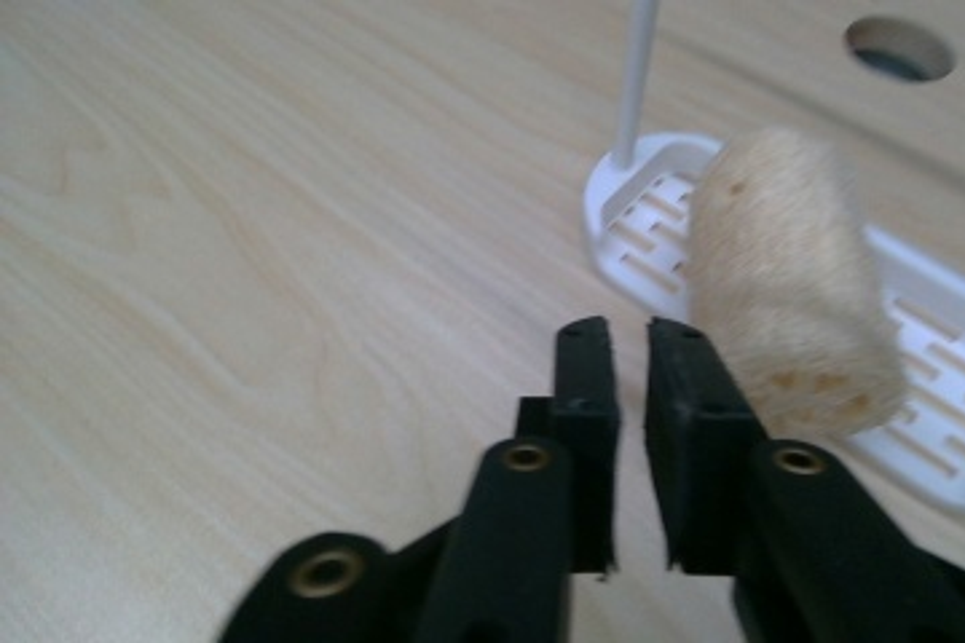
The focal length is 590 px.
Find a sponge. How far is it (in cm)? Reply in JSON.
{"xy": [784, 279], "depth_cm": 14.3}
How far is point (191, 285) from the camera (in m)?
0.19
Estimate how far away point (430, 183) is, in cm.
21.5
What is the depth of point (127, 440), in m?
0.16
